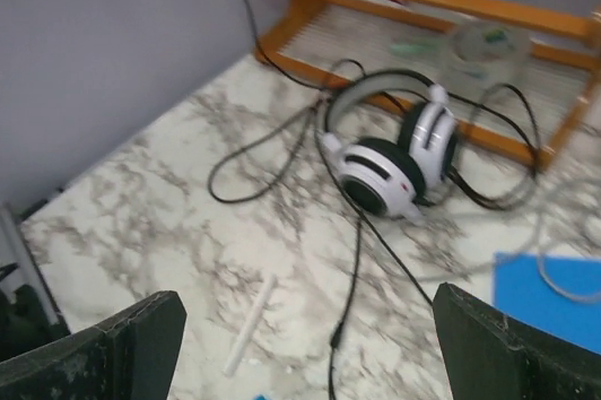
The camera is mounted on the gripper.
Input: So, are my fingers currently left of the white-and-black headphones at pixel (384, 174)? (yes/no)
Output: Yes.
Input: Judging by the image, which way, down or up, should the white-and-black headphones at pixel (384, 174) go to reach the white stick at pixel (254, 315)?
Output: Down.
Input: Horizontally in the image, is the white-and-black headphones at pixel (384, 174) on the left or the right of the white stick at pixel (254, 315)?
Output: Right.
